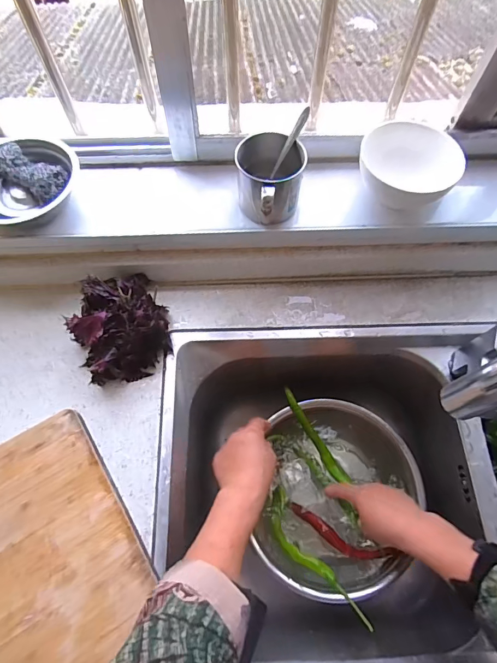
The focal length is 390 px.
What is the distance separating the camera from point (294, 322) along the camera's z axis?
54.3cm

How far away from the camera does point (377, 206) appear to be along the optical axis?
19.43 inches

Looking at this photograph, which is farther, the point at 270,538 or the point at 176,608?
the point at 270,538

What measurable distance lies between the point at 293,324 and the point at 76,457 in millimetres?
314

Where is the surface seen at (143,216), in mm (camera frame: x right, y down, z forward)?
(-139, -153, 524)

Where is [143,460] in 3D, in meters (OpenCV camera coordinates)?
(-0.124, 0.152, 0.466)

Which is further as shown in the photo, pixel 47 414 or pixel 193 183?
pixel 193 183

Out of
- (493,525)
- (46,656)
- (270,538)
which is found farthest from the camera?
(270,538)

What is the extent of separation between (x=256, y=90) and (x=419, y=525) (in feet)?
7.84

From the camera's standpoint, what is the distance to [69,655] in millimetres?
374

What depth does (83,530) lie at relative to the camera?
41.5 centimetres

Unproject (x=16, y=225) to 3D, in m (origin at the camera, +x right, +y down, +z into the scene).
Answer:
(-0.281, -0.128, 0.475)

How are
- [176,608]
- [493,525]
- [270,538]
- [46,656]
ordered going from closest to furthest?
[176,608], [46,656], [493,525], [270,538]

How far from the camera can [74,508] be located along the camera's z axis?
0.42 meters

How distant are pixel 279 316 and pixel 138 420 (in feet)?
0.76

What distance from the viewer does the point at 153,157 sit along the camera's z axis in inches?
21.26

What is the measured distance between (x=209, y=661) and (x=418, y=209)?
1.654 feet

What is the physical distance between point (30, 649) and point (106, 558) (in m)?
0.10

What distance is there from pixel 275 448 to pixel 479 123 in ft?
1.75

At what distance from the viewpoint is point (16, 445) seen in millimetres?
451

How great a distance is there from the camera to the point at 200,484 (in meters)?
0.59

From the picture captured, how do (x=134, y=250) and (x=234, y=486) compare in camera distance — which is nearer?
(x=234, y=486)

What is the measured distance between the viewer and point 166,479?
457 mm
